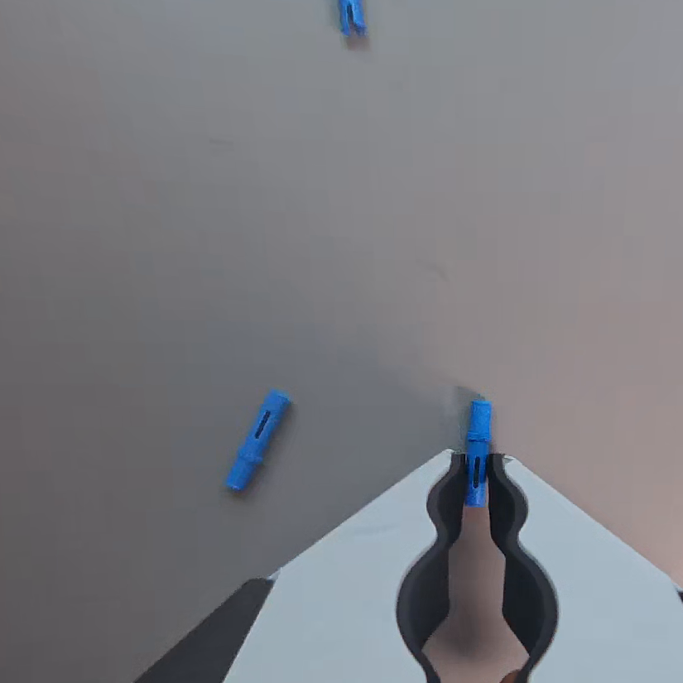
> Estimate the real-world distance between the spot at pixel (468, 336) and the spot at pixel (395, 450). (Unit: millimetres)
Around 31 mm.
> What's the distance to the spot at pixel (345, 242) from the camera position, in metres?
0.160 m, roughly.
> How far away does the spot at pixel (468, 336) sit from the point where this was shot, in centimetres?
15.3 cm, roughly.
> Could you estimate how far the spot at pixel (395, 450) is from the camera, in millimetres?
It's about 154 mm away.
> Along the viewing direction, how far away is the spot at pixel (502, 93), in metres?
I'd say 0.157 m.
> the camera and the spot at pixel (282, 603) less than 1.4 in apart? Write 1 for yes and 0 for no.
0
